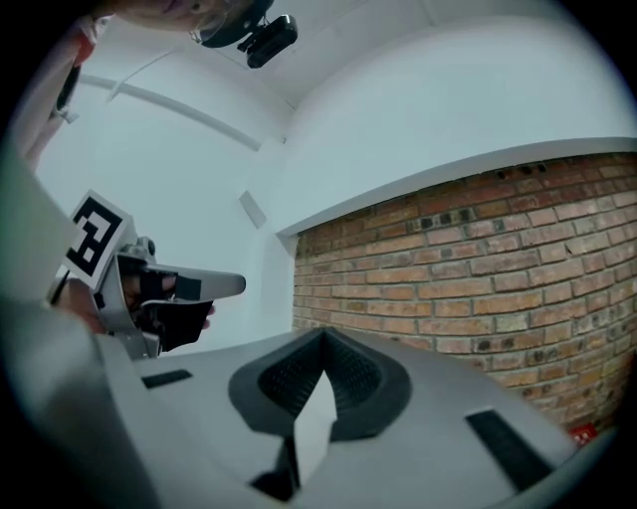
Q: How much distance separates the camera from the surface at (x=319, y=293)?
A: About 73.4 cm from the camera.
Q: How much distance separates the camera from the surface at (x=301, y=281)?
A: About 85.2 cm from the camera.
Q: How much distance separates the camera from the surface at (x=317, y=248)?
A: About 82.5 cm from the camera.
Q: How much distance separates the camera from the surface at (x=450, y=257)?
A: About 39.6 cm from the camera.
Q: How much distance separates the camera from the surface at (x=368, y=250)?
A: About 61.0 cm from the camera.
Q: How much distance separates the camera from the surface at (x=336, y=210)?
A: About 62.9 cm from the camera.
